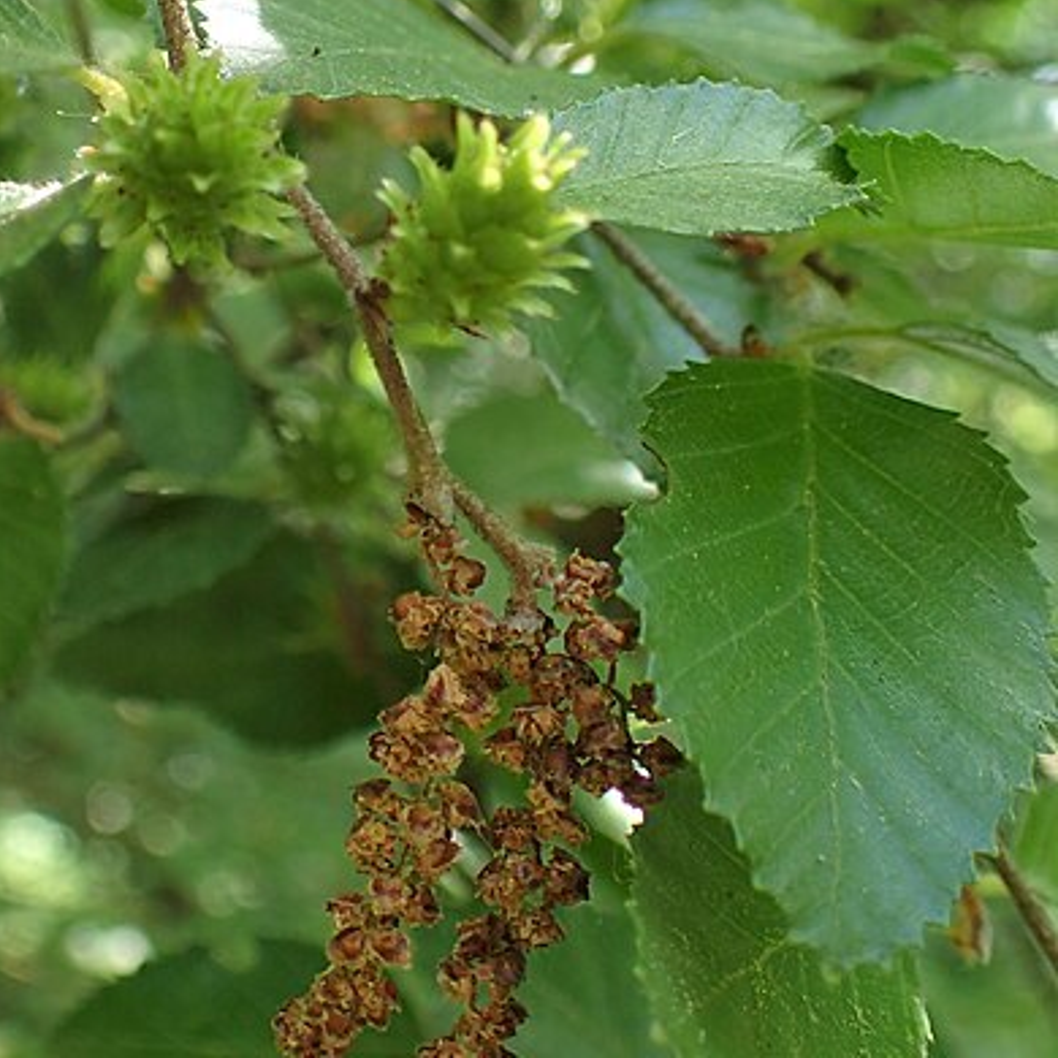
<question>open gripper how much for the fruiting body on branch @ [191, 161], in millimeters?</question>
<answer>19 mm</answer>
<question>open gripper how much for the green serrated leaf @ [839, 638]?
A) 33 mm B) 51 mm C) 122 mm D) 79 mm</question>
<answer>A</answer>
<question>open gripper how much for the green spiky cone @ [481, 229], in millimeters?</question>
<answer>16 mm</answer>
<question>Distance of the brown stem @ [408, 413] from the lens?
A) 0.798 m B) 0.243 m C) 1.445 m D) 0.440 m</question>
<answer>B</answer>
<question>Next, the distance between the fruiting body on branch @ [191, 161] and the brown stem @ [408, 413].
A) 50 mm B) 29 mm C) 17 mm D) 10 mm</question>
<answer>B</answer>
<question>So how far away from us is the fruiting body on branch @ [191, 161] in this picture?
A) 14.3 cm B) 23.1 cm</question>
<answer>B</answer>
